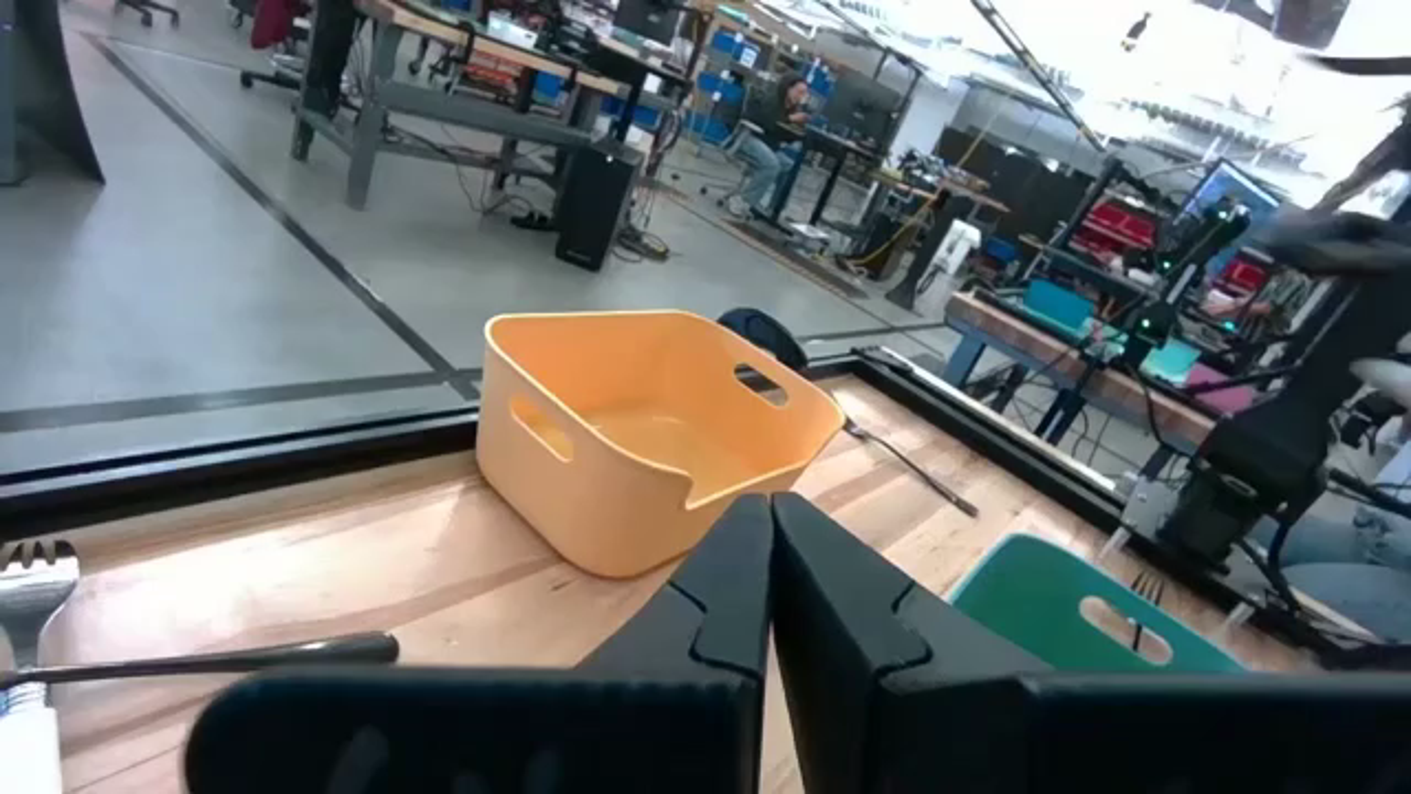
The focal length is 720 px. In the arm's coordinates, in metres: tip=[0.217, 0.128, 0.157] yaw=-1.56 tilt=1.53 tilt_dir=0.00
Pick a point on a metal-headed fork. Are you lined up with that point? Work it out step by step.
Metal-headed fork: at (40, 563)
Going straight down, the gripper lands: below the picture
Offset right in the picture ≈ -0.189 m
Offset up in the picture ≈ 0.101 m
Picture right, in the arm's axes = (cos(yaw), sin(yaw)) = (cos(-1.56), sin(-1.56)) = (0.011, -1.000)
Picture up, in the arm's axes = (-sin(yaw), cos(yaw)) = (1.000, 0.011)
Move = offset right × picture right + offset up × picture up = -0.189 × (0.011, -1.000) + 0.101 × (1.000, 0.011) = (0.099, 0.190) m
Target = tip + move = (0.217, 0.128) + (0.099, 0.190) = (0.316, 0.318) m
Length of the move = √(0.099² + 0.190²) = 0.214 m
Lined up (within 0.02 m)? 0.214 ≥ 0.02, so no
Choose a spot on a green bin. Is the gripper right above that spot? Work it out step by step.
Green bin: at (1021, 594)
Going straight down, the gripper lands: below the picture
Offset right in the picture ≈ 0.212 m
Offset up in the picture ≈ 0.224 m
Picture right, in the arm's axes = (cos(yaw), sin(yaw)) = (cos(-1.56), sin(-1.56)) = (0.011, -1.000)
Picture up, in the arm's axes = (-sin(yaw), cos(yaw)) = (1.000, 0.011)
Move = offset right × picture right + offset up × picture up = 0.212 × (0.011, -1.000) + 0.224 × (1.000, 0.011) = (0.226, -0.210) m
Target = tip + move = (0.217, 0.128) + (0.226, -0.210) = (0.443, -0.082) m
Length of the move = √(0.226² + (-0.210)²) = 0.309 m
Lined up (within 0.02 m)? 0.309 ≥ 0.02, so no
